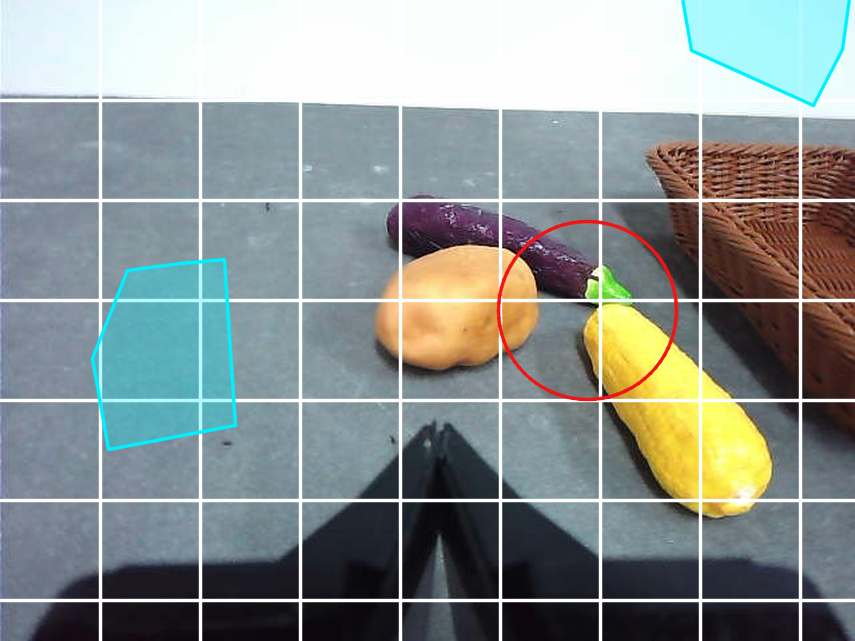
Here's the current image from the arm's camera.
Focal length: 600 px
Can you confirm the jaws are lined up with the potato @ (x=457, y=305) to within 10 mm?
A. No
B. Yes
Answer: A. No
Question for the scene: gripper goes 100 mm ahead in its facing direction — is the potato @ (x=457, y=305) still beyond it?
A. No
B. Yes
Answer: B. Yes
